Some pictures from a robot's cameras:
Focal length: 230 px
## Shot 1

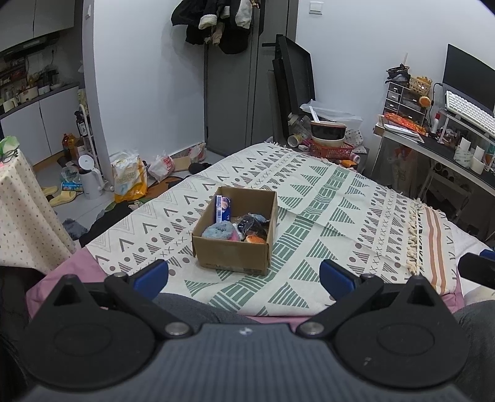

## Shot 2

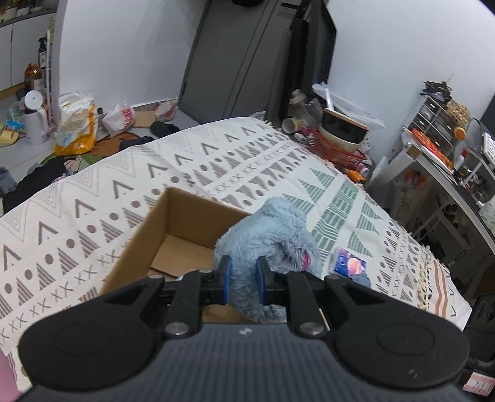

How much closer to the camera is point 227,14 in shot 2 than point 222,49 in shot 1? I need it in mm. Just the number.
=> 285
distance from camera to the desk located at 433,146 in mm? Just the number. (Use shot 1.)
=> 666
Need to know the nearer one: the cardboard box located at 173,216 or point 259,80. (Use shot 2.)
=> cardboard box located at 173,216
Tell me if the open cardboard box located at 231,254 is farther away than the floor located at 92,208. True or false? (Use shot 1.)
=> False
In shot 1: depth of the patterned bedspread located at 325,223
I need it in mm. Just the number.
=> 600
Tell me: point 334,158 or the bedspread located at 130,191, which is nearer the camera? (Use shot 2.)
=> bedspread located at 130,191
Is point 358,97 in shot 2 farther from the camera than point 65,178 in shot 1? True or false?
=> False
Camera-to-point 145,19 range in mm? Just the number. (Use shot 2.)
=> 864
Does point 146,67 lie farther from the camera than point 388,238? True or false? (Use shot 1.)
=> True
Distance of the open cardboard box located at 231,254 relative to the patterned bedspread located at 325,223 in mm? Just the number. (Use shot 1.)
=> 294
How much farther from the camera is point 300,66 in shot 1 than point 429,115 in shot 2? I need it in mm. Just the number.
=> 417
